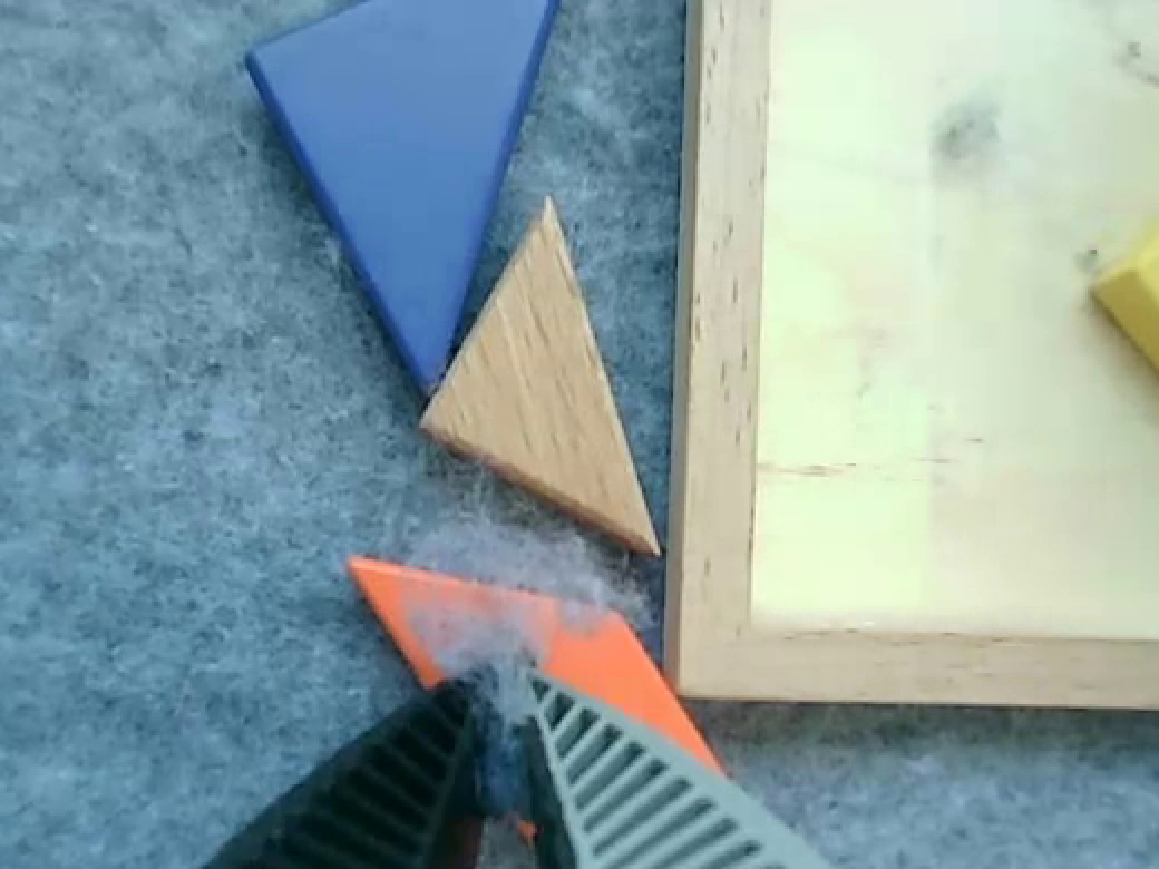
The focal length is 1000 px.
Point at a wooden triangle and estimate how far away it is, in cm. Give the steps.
Pixel: (538, 402)
Edge pixels: (426, 430), (605, 376)
Size in pixels = sqrt((605 - 426)^2 + (430 - 376)^2) = 187 px
Physical size ≈ 2.3 cm
Distance = focal length * physical size / size in pixels = 1000 * 2.3 / 187 = 12.3 cm
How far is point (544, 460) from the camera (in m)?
0.12
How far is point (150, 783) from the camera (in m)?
0.12
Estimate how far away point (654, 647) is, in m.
0.13
